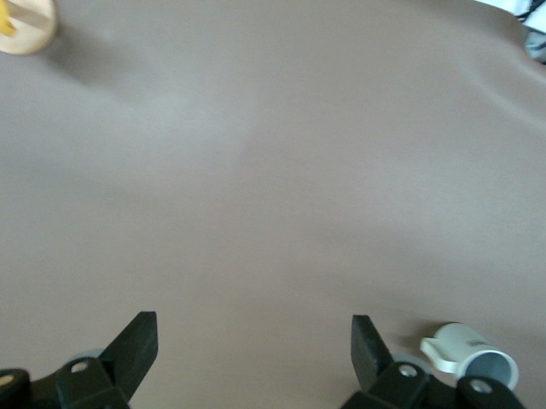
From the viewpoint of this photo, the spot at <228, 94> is 537 millimeters away.
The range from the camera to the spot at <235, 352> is 588 millimeters.
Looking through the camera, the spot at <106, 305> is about 579 millimeters away.
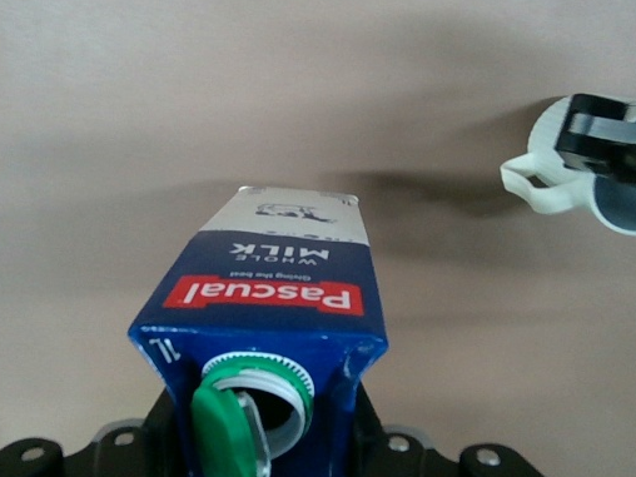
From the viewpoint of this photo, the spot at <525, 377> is 477 millimeters away.
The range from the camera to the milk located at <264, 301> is 136 millimeters.
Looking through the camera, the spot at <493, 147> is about 399 millimeters away.
